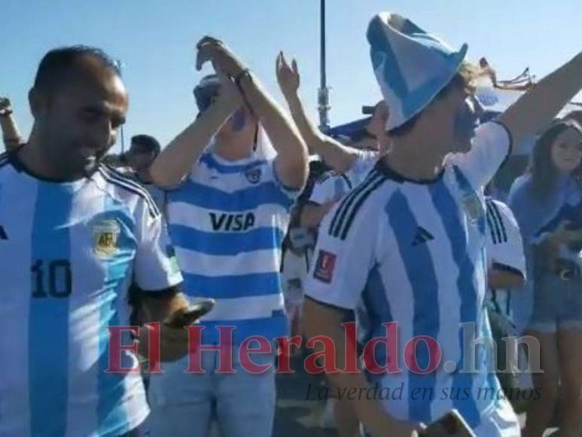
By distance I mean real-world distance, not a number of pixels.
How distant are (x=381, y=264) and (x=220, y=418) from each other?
4.81 feet

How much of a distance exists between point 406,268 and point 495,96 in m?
7.23

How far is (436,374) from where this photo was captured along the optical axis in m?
2.53

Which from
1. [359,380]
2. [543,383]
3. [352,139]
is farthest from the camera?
[352,139]

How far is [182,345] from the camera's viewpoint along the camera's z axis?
266cm

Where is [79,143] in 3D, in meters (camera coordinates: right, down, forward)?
(-0.57, -0.20, 2.48)

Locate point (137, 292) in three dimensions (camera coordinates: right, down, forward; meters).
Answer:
(-0.46, 0.22, 2.76)

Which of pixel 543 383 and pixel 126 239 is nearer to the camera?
pixel 126 239

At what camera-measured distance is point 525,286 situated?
5328 mm

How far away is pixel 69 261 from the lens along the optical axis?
8.11 feet

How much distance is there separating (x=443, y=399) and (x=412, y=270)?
1.22 ft

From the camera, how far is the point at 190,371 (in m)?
3.62

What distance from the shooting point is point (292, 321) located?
614cm

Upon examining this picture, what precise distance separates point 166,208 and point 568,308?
270 centimetres

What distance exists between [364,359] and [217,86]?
5.27 feet

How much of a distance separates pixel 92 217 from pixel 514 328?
136 inches

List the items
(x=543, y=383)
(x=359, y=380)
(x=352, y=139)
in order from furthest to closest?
(x=352, y=139)
(x=543, y=383)
(x=359, y=380)

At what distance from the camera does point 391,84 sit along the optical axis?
2607mm

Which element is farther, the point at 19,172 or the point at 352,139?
the point at 352,139

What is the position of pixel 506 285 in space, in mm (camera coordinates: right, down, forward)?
(716, 224, 3039)

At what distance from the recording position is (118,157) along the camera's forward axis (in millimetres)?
8352

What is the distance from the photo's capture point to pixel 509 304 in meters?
5.26

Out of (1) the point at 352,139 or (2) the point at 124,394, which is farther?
(1) the point at 352,139
